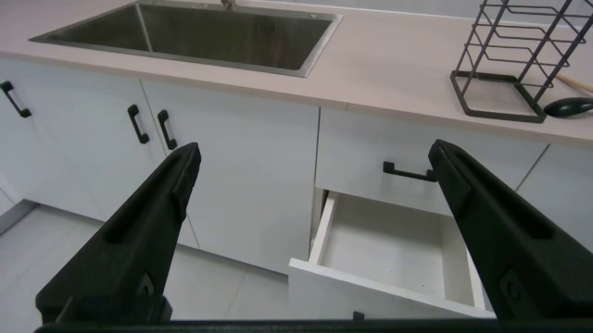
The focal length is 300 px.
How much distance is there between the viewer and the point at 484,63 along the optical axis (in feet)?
2.180

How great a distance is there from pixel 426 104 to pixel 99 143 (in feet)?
2.596

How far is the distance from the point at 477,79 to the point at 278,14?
580 millimetres

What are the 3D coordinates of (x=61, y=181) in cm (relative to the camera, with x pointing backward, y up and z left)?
(-98.2, -2.9, 76.1)

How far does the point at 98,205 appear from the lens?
3.323ft

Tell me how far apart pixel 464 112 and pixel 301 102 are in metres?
0.271

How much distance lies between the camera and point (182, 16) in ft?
3.089

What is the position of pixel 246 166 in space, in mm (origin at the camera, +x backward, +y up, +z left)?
(-699, 15, 113)

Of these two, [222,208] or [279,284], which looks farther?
[279,284]

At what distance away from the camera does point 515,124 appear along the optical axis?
47.8 cm

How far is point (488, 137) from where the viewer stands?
504 millimetres

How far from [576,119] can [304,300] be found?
22.42 inches

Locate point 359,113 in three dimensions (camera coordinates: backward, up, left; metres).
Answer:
(-0.523, 0.102, -0.109)

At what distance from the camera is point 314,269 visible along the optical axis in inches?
21.45

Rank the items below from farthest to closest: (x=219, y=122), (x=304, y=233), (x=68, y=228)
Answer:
(x=68, y=228), (x=304, y=233), (x=219, y=122)

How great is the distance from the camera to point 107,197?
0.964 metres

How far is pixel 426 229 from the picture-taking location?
31.98 inches

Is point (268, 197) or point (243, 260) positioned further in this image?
point (243, 260)

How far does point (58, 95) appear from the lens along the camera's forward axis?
2.369 ft

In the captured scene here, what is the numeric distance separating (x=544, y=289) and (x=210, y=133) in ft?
2.138

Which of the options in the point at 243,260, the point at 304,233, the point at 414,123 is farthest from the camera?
the point at 243,260

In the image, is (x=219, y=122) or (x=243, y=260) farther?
(x=243, y=260)

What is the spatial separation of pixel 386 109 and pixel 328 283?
322 mm
